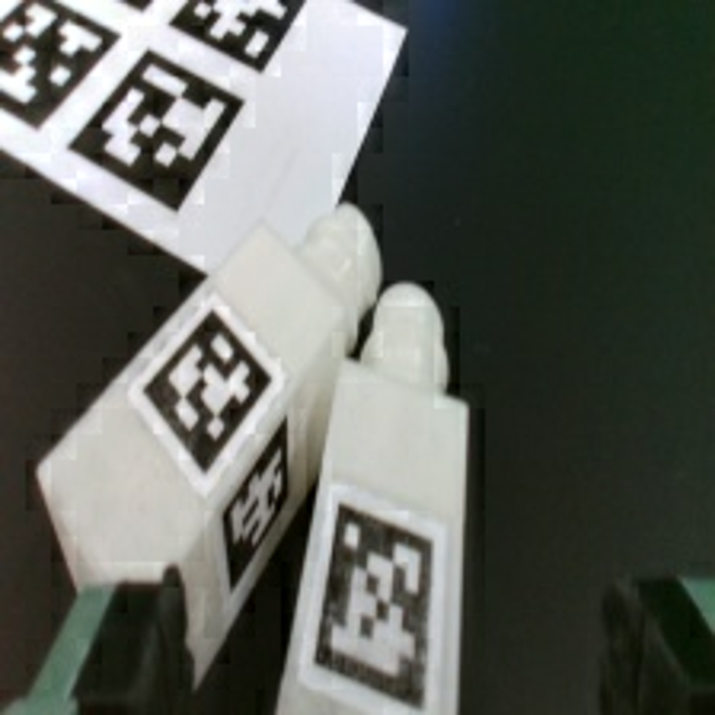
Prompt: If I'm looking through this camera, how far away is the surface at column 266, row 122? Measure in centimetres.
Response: 20.6 centimetres

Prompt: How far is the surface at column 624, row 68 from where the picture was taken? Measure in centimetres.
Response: 25.1 centimetres

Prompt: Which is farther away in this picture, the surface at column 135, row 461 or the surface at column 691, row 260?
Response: the surface at column 691, row 260

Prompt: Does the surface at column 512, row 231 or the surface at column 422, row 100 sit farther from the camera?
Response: the surface at column 422, row 100

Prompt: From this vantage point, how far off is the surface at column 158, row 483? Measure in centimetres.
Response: 9.6 centimetres

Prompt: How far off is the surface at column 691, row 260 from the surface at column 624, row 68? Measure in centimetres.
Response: 8.1 centimetres

